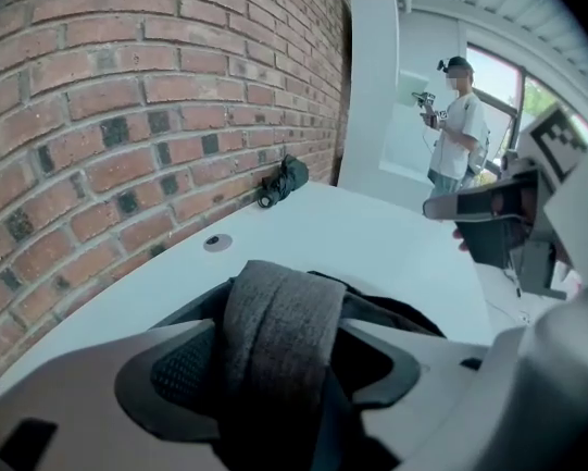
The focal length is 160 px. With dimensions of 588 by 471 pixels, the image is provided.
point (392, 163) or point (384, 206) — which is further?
point (392, 163)

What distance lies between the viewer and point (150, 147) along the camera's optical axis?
0.195 m

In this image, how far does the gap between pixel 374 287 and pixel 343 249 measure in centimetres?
9.5

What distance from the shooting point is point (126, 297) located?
0.176m

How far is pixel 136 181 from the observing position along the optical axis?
194 mm

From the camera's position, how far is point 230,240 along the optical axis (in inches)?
12.16

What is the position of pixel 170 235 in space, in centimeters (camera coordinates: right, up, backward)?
(-25.5, 0.2, -28.4)

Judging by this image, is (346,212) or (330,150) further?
(330,150)

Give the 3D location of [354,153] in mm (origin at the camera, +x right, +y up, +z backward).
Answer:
(399, 523, -988)

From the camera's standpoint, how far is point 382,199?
3.460ft

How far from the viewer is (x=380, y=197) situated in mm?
1053

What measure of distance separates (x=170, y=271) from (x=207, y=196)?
18.7 centimetres

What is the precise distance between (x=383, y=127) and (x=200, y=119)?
0.996 m

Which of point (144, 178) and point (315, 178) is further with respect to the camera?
point (315, 178)

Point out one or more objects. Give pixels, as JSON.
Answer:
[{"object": "grey carry handle", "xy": [283, 322]}]

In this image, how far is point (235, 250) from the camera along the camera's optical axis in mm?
289

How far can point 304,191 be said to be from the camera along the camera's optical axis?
540 mm

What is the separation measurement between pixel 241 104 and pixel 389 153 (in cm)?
125.8
